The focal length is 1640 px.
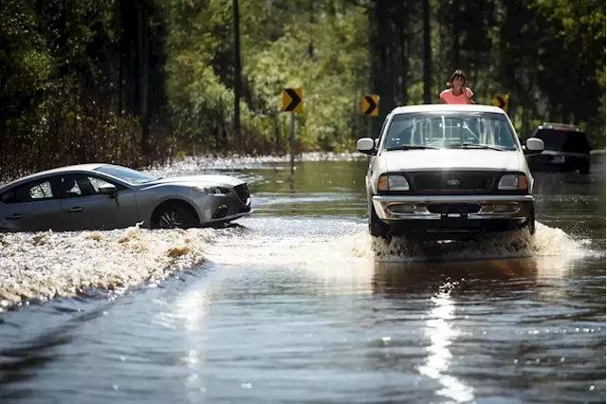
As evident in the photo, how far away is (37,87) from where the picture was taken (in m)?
39.2

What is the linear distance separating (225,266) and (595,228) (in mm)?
7369

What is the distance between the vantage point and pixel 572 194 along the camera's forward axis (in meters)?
34.0

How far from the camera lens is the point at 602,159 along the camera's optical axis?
212 feet

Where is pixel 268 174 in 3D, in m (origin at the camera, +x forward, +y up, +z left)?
(47.53, 0.81, 1.00)

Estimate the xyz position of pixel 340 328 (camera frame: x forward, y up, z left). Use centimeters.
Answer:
(1204, -93, -27)

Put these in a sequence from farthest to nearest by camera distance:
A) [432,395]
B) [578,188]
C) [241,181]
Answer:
[578,188] → [241,181] → [432,395]

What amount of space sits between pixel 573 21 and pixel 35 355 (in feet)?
213

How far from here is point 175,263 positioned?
17406 mm

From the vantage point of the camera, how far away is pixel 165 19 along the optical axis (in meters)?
70.2

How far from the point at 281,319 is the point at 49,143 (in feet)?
89.8

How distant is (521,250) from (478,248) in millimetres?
493

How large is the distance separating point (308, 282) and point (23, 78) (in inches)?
958

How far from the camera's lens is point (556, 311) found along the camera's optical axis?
1303cm

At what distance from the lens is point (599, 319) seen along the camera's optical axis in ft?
41.1

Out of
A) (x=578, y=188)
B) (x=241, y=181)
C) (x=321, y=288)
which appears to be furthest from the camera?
(x=578, y=188)

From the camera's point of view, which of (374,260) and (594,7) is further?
(594,7)

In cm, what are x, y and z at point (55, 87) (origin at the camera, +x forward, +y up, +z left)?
(4669, 326, 707)

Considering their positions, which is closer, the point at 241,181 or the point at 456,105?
the point at 456,105

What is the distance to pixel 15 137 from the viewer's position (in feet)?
124

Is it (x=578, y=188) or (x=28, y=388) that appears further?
(x=578, y=188)

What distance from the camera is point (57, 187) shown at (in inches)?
913

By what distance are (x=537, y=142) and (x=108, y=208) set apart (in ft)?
21.7
